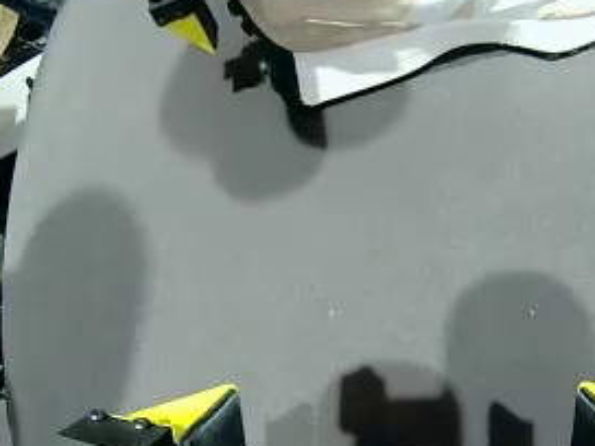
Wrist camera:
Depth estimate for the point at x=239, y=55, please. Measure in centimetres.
The depth is 30.5 centimetres.
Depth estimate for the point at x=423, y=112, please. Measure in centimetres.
The depth is 25.1 centimetres.
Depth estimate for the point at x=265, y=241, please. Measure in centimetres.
The depth is 25.2 centimetres.
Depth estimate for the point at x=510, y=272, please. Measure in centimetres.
The depth is 20.9 centimetres.
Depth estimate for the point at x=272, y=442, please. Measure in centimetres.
The depth is 21.6 centimetres.
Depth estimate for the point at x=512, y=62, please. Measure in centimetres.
The depth is 24.6 centimetres.
